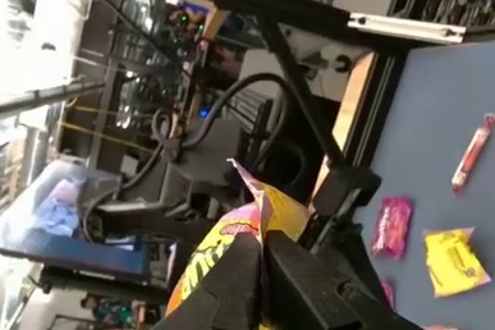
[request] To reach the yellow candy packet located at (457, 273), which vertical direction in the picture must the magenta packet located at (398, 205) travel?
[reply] down
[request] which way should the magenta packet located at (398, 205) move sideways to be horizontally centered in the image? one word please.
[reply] left
